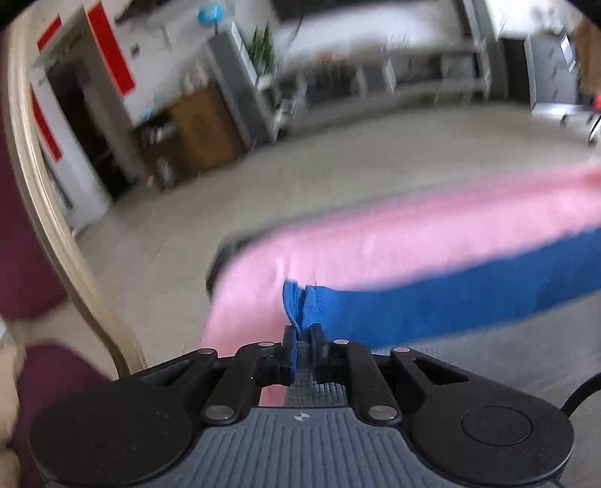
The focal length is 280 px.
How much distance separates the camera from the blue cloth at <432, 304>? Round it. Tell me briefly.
Estimated at 16 cm.

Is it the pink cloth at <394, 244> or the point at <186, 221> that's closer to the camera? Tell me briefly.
The pink cloth at <394, 244> is in front.

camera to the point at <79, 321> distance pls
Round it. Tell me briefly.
Estimated at 113 cm.

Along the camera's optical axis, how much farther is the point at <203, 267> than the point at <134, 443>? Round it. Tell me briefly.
I'd say 101 cm.

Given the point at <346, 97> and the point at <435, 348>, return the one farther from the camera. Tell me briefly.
It's the point at <346, 97>.

